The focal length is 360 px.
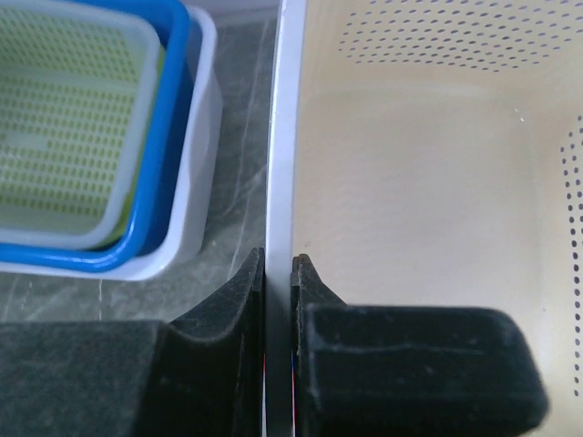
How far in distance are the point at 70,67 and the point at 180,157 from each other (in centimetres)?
21.7

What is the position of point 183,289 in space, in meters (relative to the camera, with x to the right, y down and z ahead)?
(-0.154, 0.098, 0.481)

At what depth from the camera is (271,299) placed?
0.307ft

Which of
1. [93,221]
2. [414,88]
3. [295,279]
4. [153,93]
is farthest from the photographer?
[93,221]

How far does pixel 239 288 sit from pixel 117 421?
7.3 centimetres

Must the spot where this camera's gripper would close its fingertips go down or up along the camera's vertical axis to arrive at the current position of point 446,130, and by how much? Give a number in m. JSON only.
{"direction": "up", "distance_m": 0.091}

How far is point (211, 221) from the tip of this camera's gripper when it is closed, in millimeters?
372

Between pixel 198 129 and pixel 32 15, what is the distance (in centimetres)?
23.1

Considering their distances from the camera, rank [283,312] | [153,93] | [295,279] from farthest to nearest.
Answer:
1. [153,93]
2. [295,279]
3. [283,312]

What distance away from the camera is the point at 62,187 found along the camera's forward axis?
448 millimetres

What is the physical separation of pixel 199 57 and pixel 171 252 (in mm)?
228

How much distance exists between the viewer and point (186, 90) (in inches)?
15.66

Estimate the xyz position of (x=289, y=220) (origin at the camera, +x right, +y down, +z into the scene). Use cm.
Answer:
(-0.3, 0.2, 11.2)

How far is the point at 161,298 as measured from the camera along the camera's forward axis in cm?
47.9

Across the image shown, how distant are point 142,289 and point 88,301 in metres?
0.076

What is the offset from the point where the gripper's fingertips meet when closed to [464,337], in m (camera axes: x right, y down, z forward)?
(0.019, -0.005, -0.115)

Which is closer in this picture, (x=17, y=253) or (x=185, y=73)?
(x=17, y=253)

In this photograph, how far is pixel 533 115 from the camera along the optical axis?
1.058 feet

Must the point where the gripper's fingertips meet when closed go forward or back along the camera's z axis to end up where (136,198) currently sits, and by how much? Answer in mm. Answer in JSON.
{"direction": "forward", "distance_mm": 186}

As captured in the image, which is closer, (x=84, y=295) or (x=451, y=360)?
(x=451, y=360)

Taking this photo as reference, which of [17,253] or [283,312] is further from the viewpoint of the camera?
[17,253]

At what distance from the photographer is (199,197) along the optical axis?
0.448 m

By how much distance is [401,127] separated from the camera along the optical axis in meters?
0.304

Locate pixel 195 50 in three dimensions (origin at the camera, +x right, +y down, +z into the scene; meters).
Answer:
(-0.119, -0.190, 0.409)

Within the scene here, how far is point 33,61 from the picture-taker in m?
0.453

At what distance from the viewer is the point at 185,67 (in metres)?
0.387

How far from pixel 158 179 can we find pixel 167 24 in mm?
186
